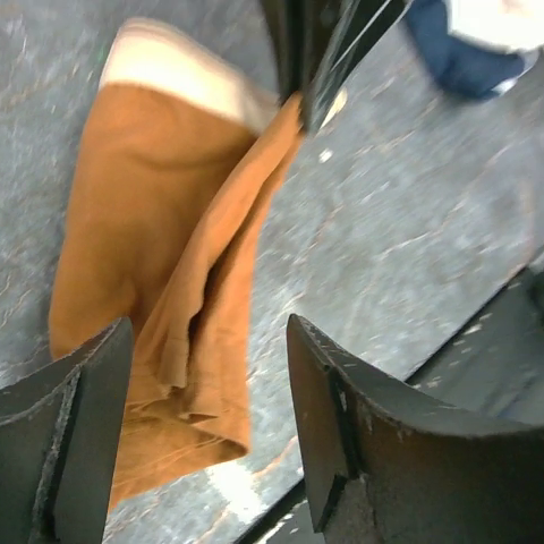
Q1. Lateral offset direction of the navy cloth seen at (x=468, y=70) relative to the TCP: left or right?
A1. Right.

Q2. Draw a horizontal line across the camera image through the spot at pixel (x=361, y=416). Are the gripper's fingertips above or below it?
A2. Above.

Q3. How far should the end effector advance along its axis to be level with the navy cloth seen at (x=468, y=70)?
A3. 0.258 m.

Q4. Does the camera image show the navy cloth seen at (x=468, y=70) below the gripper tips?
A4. No.

